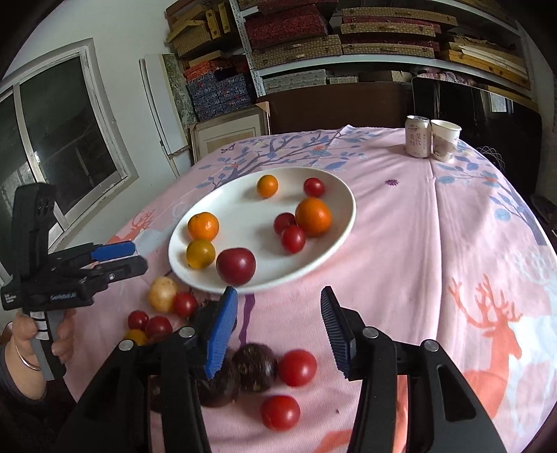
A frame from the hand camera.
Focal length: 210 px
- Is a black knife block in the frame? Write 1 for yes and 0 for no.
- 0
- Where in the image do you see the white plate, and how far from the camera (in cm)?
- x=240, y=195, 37.1 cm
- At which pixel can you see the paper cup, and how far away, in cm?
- x=446, y=139, 31.5 cm
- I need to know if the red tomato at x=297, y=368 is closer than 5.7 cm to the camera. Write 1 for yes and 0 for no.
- 0
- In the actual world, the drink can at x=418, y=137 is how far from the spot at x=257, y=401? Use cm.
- 52.0 cm
